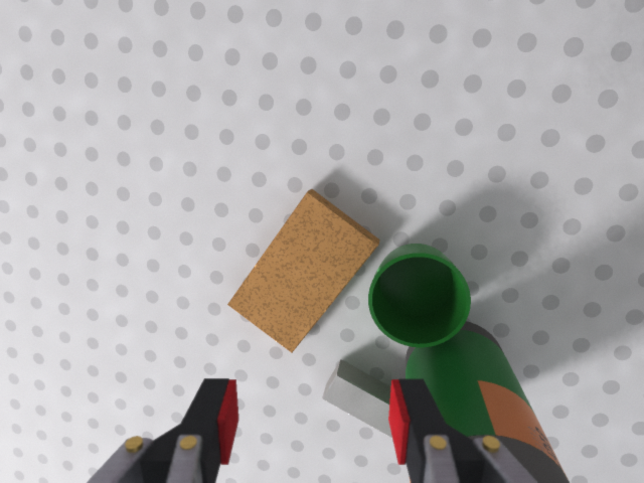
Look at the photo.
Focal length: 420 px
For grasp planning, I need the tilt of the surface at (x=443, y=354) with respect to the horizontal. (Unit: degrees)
90°.

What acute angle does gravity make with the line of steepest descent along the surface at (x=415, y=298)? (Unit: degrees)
90°.

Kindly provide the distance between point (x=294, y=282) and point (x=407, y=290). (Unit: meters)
0.07 m.

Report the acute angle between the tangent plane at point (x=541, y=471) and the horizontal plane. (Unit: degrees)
90°.

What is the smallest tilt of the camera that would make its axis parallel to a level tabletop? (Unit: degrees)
74°.

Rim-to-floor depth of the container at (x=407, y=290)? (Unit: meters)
0.03 m.

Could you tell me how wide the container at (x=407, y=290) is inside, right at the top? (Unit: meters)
0.05 m.

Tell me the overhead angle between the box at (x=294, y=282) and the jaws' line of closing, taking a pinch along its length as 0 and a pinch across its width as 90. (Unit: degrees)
55°.

